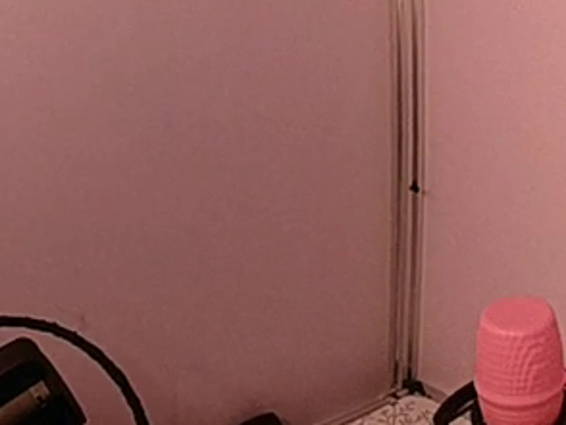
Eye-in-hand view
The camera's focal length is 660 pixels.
The estimated depth of point [334, 58] from the camera is 764 mm.
The vector from point [149, 208] to point [224, 74] has a length of 164 mm.
A straight line from point [166, 250] to point [476, 127] would be 385 mm long.
In camera coordinates, point [212, 179] has a depth of 711 mm.
Point [124, 412] has a depth from the camera of 712 mm.
Measured point to point, point [124, 412] and point [334, 58] are 479 mm apart.
The z-distance from the camera to point [224, 74] is 692 mm.
